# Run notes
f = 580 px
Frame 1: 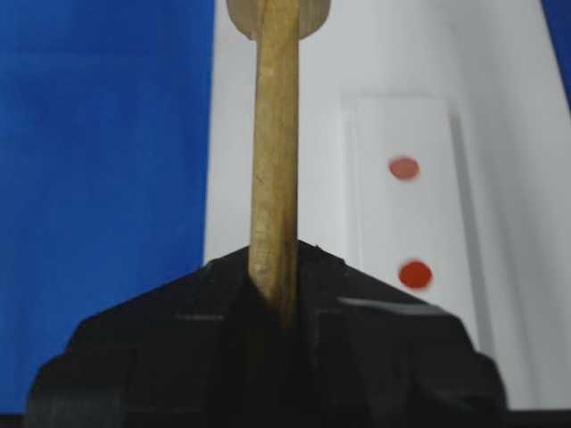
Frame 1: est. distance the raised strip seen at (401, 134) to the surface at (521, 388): 15 centimeters
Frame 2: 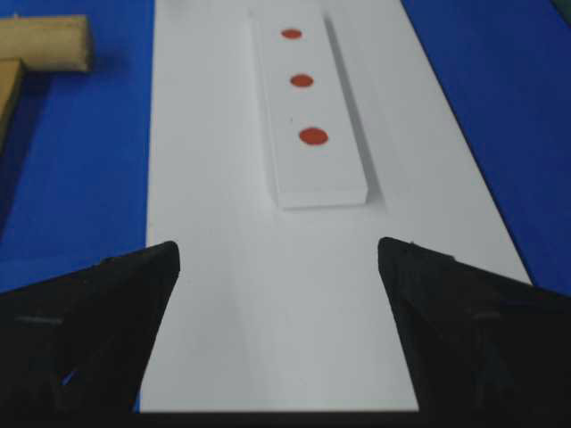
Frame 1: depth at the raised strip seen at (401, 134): 34 centimeters
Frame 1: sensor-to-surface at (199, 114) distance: 37 centimeters
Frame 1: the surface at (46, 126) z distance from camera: 37 centimeters
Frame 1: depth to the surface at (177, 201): 35 centimeters
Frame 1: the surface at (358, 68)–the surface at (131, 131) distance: 15 centimeters
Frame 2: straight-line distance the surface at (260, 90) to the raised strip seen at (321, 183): 12 centimeters
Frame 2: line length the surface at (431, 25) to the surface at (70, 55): 31 centimeters
